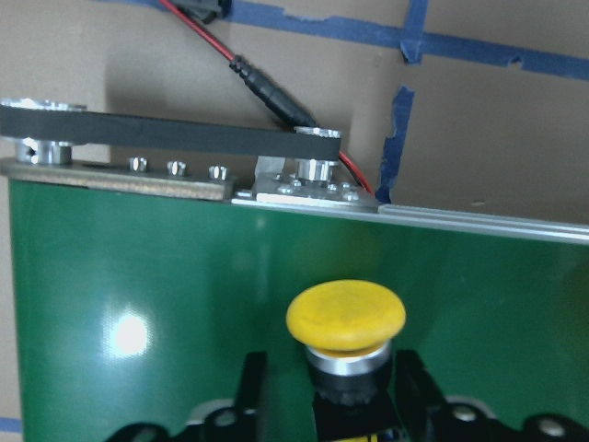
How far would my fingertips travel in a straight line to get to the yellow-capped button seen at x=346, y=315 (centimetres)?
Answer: approximately 3.7 cm
